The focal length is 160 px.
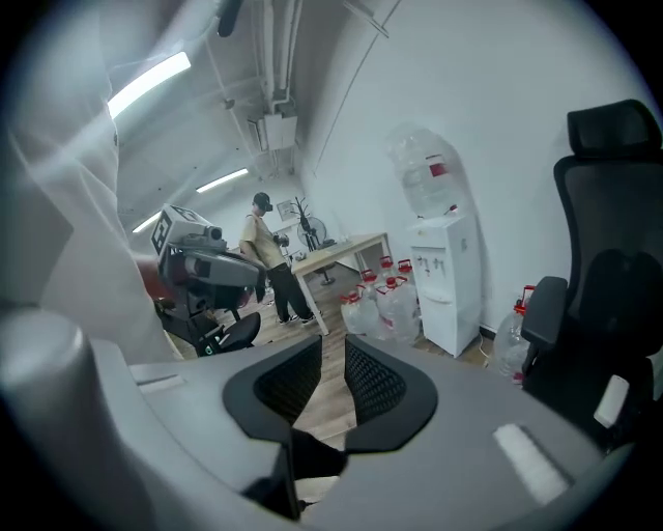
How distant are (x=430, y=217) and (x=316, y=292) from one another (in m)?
2.354

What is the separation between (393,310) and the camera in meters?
1.003

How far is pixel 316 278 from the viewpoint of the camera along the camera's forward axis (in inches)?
140.23

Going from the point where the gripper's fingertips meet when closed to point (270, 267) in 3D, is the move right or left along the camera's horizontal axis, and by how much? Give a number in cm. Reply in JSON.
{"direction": "left", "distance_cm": 72.5}

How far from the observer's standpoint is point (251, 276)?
6.48 inches

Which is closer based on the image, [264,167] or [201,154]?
[201,154]

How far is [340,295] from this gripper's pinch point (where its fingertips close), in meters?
2.290

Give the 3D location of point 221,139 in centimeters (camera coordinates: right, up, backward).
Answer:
(-219.2, 238.5, -222.7)

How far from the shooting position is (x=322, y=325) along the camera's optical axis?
58.98 inches

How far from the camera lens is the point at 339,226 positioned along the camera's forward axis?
9.242 feet

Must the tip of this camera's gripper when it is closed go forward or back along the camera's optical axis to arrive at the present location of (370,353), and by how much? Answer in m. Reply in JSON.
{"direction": "back", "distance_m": 0.026}

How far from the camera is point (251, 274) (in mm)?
165

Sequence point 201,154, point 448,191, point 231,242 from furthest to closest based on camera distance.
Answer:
point 231,242
point 201,154
point 448,191

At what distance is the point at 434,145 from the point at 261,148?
10.601ft

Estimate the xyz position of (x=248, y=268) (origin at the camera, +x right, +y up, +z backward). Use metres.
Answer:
(-0.095, -0.008, -0.164)

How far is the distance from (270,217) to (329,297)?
3.234 m

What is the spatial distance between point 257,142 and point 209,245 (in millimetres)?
3329

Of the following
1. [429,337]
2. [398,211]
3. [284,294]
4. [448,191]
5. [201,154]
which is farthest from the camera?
[201,154]

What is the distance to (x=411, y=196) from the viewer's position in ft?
2.470

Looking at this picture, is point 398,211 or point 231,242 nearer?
point 398,211

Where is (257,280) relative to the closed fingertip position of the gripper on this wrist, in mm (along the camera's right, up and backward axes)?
(-78, 31, -61)

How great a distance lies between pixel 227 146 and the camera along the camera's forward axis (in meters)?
2.503

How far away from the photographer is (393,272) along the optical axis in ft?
4.586

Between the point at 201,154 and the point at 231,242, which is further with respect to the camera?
the point at 231,242

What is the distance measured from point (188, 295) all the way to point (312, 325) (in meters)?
1.778

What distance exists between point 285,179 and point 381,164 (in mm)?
4013

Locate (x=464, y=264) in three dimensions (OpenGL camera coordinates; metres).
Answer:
(0.661, -0.021, -0.652)
